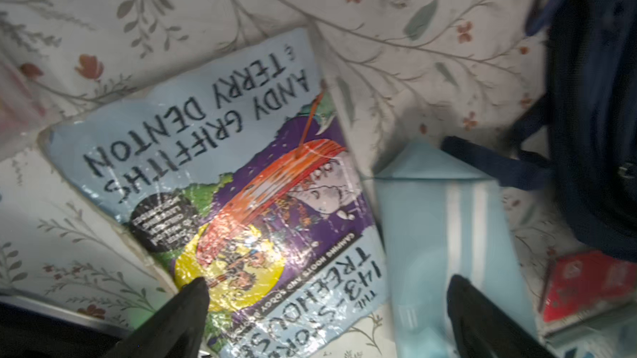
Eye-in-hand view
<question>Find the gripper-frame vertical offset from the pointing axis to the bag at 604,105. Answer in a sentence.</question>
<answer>The gripper's vertical error to the bag at 604,105, expressed in its own frame, is 39 mm up.</answer>
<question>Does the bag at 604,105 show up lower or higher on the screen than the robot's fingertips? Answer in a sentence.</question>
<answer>The bag at 604,105 is higher in the shot.</answer>
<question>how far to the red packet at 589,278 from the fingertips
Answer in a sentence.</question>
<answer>The separation between the fingertips and the red packet at 589,278 measures 368 mm.</answer>
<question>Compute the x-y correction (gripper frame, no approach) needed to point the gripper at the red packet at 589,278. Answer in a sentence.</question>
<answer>Aligning the claw with the red packet at 589,278 in the end effector's frame takes 308 mm to the right and 160 mm down.</answer>
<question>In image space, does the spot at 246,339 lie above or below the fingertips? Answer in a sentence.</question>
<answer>The spot at 246,339 appears below the fingertips in the 2D image.</answer>
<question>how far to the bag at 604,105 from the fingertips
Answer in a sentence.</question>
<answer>The separation between the fingertips and the bag at 604,105 measures 229 mm.</answer>
